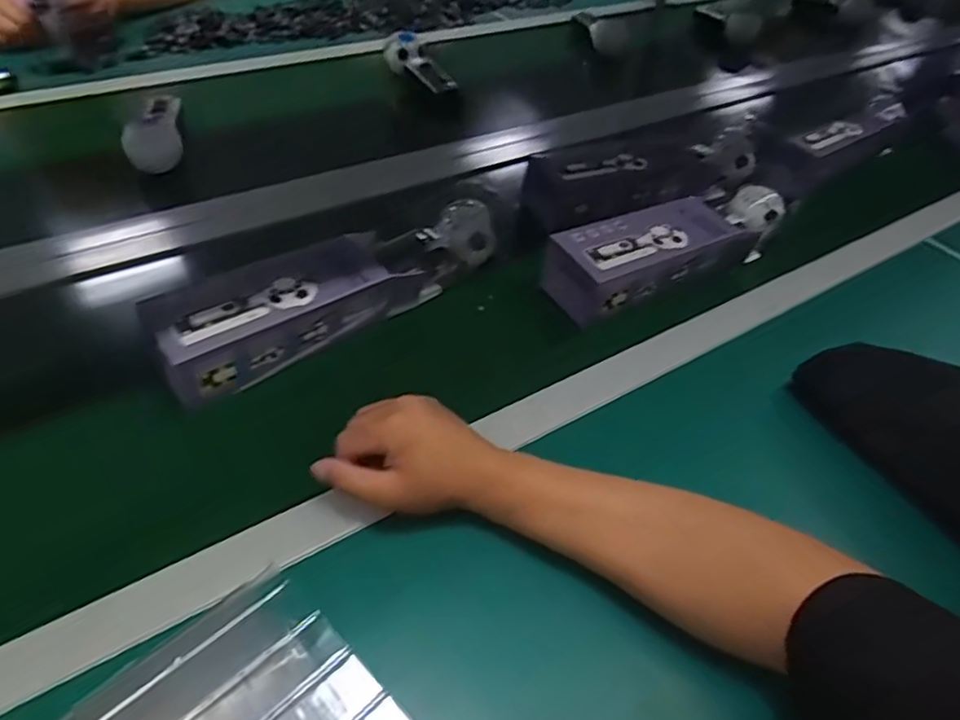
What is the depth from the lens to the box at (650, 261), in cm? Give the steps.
Opposite edges: (544, 290), (723, 216)
Real span across the view ≈ 19.7 cm
Span in the image = sqrt((723 - 544)^2 + (290 - 216)^2) = 194 px
Focal length ≈ 650 px
Depth = focal length * real span / span in the image = 650 * 19.7 / 194 = 66.0 cm
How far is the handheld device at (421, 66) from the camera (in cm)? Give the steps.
Opposite edges: (391, 34), (440, 95)
Real span across the view ≈ 12.1 cm
Span in the image = sqrt((440 - 391)^2 + (95 - 34)^2) = 78 px
Depth = focal length * real span / span in the image = 650 * 12.1 / 78 = 100.8 cm
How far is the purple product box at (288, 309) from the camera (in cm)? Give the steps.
Opposite edges: (159, 361), (424, 269)
Real span across the view ≈ 24.4 cm
Span in the image = sqrt((424 - 159)^2 + (361 - 269)^2) = 281 px
Depth = focal length * real span / span in the image = 650 * 24.4 / 281 = 56.4 cm
